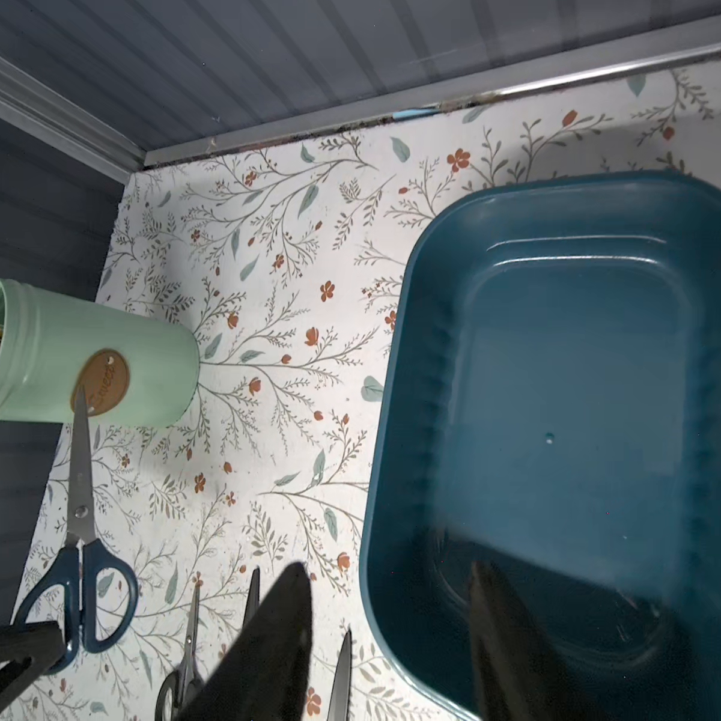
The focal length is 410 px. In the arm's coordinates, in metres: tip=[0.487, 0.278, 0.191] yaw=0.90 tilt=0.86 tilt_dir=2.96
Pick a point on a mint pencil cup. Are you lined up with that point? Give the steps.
Mint pencil cup: at (85, 362)
Spot straight below the gripper: (536, 518)
Error right in the image ≈ -0.325 m
Error up in the image ≈ 0.104 m
Image right, in the arm's axes = (cos(yaw), sin(yaw)) = (cos(0.90), sin(0.90)) = (0.622, 0.783)
Image up, in the arm's axes = (-sin(yaw), cos(yaw)) = (-0.783, 0.622)
Move = error right · image right + error up · image up = -0.325 · (0.622, 0.783) + 0.104 · (-0.783, 0.622) = (-0.284, -0.190) m
Target = tip + move = (0.487, 0.278) + (-0.284, -0.190) = (0.203, 0.088) m
Distance to move = √((-0.284)² + (-0.190)²) = 0.342 m
Lined up (within 0.02 m)? 0.342 ≥ 0.02, so no
